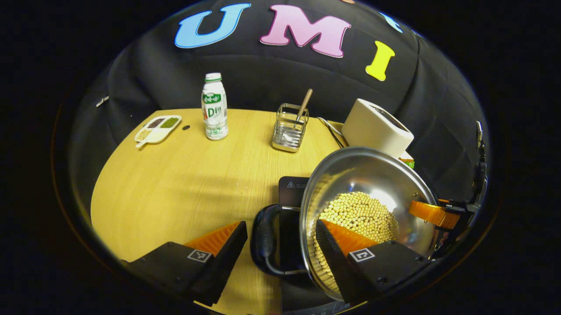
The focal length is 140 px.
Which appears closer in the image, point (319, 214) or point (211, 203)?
point (319, 214)

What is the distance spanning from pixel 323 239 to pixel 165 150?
16.72 inches

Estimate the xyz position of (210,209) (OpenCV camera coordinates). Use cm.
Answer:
(-12.7, 10.3, 21.6)

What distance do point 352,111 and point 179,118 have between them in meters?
0.60

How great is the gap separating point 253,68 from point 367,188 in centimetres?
60.6

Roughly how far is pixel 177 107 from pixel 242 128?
16.08 inches

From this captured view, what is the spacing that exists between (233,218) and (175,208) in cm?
12.2

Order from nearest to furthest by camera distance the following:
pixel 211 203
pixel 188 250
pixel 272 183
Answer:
pixel 188 250
pixel 211 203
pixel 272 183

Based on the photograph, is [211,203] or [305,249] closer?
[305,249]

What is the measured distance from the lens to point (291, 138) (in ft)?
1.13

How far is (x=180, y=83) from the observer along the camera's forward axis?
411 mm

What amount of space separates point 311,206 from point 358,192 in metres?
0.12

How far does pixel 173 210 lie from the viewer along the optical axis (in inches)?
7.58

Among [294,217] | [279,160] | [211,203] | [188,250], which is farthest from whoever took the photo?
[279,160]

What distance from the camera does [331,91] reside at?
544 millimetres

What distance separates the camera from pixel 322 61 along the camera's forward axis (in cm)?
43.6

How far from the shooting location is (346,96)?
559 millimetres

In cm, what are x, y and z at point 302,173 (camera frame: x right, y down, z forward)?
(5.0, 3.3, 30.9)

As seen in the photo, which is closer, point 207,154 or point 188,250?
point 188,250

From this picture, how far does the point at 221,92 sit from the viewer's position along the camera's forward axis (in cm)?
27.0

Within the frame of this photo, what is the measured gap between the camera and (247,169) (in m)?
0.30

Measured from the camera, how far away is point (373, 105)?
36.2 cm

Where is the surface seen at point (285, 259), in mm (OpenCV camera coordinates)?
(7, 143, 135)
